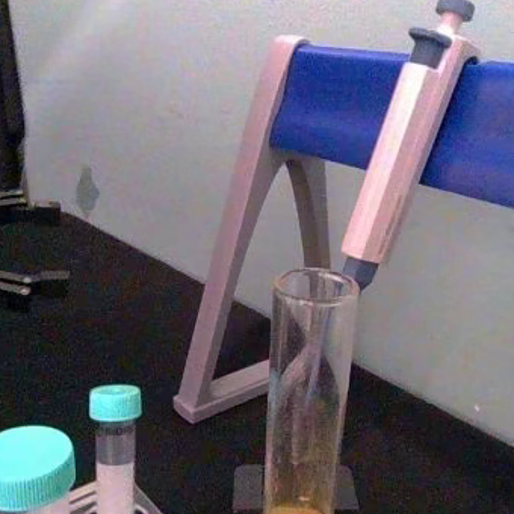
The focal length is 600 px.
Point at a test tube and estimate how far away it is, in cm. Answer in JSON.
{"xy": [318, 340], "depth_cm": 11.0}
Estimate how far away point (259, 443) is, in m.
0.429
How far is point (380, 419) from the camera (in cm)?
46.6
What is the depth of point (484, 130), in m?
0.293
